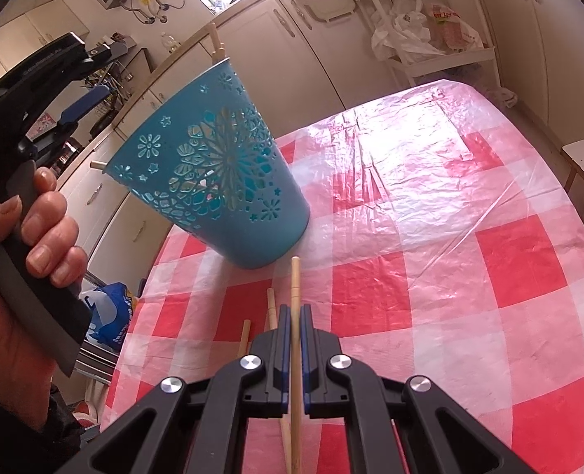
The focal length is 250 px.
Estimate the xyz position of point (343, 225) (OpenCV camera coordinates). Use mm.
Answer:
(44, -10, 212)

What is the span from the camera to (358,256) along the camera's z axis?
18.5 centimetres

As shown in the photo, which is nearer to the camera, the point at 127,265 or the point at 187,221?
the point at 187,221

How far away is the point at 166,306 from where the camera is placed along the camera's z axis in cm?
28.0

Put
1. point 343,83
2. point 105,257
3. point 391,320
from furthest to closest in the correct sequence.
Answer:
point 105,257, point 343,83, point 391,320

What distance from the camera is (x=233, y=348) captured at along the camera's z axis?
0.19 meters

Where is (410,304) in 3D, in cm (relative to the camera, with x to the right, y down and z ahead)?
(7.4, 4.1, 14.2)

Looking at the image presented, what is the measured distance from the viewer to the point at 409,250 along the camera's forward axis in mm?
164

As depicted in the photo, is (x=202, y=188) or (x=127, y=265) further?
(x=127, y=265)

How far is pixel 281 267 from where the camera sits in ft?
0.73

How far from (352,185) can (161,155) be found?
17.1 cm

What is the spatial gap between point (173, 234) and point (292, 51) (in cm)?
86.1

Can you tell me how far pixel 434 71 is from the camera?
55.1 centimetres

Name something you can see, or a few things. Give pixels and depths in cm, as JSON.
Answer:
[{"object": "teal holder", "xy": [228, 172], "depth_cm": 16.6}]

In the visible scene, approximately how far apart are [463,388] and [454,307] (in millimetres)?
49

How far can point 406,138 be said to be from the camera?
0.24 meters

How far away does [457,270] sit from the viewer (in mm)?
136

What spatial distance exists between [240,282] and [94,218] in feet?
3.96
